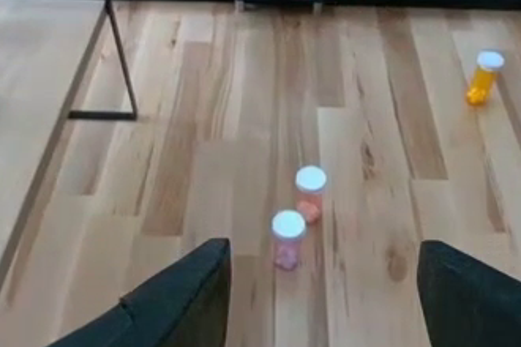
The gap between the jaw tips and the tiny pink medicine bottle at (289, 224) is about 12 inches.
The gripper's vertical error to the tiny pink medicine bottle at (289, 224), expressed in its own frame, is 5 inches down.
